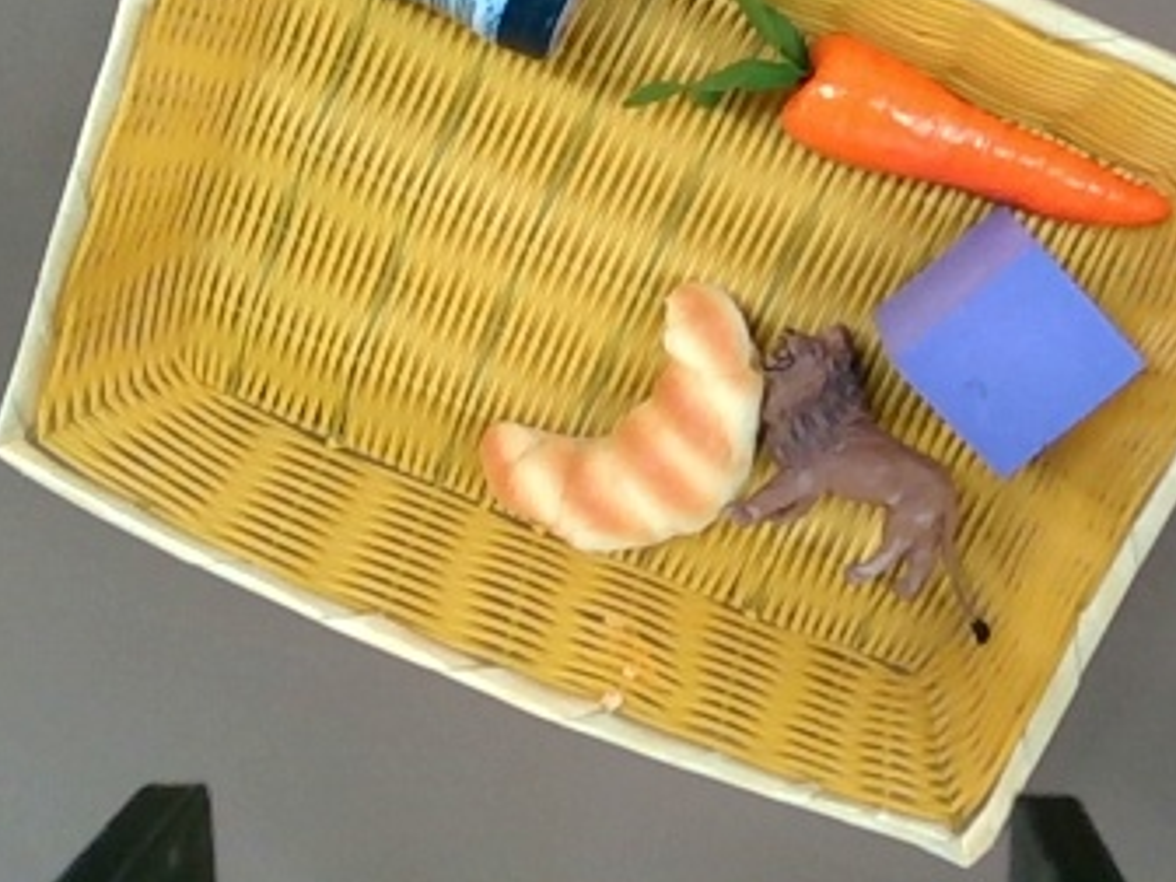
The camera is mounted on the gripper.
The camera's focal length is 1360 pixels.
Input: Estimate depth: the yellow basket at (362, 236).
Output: I'd estimate 51.0 cm.
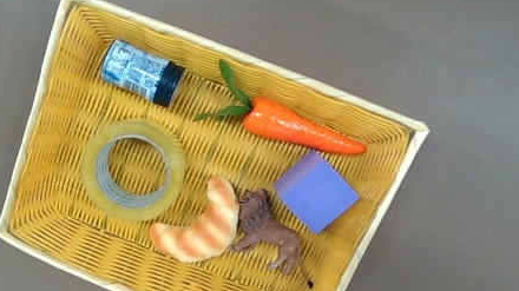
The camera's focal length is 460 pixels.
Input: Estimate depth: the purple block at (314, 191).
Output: I'd estimate 47.6 cm.
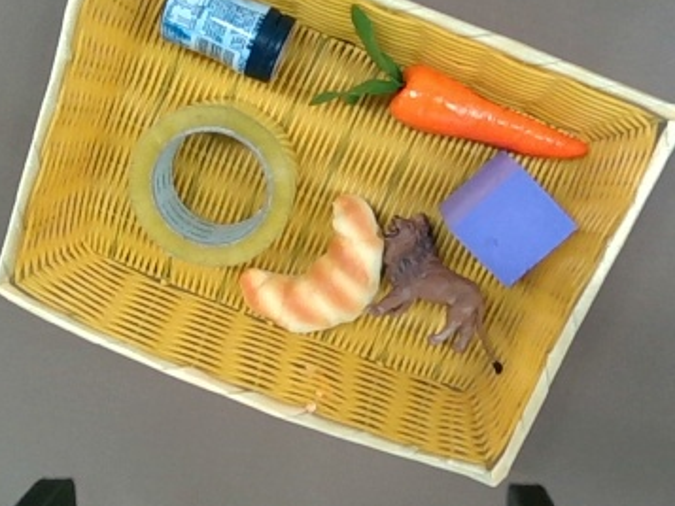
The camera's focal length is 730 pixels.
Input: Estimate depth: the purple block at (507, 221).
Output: I'd estimate 47.5 cm.
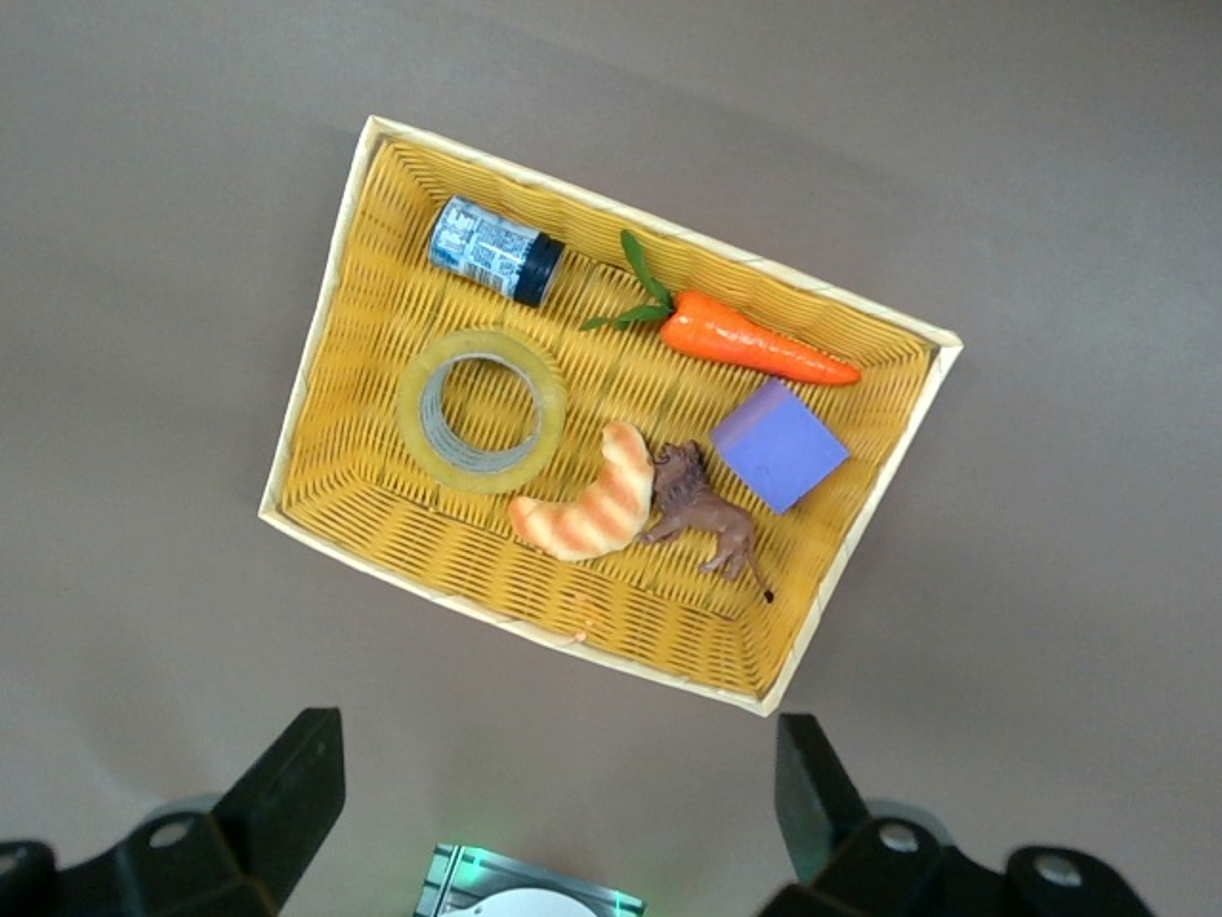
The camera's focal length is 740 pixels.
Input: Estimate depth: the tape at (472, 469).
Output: I'd estimate 50.5 cm.
